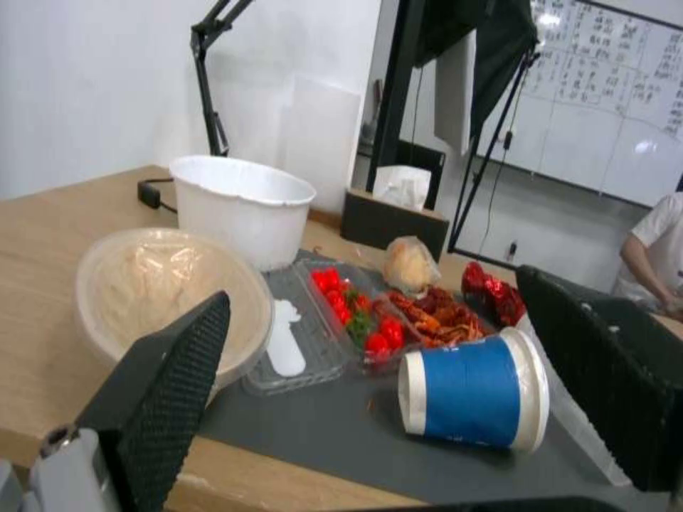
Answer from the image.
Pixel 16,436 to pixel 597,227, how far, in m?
approx 3.534 metres
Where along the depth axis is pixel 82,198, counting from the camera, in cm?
The camera is 56.7 centimetres from pixel 82,198.
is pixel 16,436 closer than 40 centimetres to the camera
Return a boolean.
True
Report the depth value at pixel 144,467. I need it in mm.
The camera is 72 millimetres from pixel 144,467.
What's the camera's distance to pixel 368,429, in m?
0.305 metres, roughly.
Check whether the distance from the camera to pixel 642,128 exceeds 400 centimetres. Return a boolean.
False
